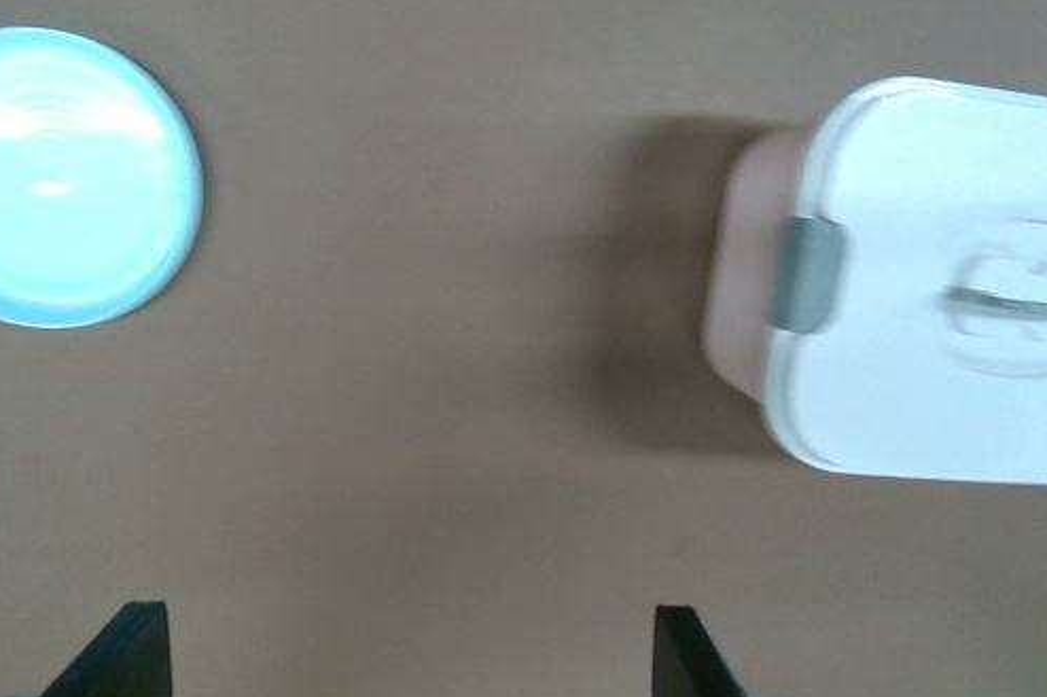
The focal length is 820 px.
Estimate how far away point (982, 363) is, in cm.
50.3
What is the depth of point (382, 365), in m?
0.592
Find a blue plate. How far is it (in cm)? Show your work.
Pixel: (39, 168)
Opposite edges: (38, 28), (38, 327)
Apparent span = 327 - 28 = 299 px
Real span ≈ 18.5 cm
Distance = focal length * real span / apparent span = 820 * 18.5 / 299 = 50.7 cm
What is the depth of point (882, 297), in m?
0.480
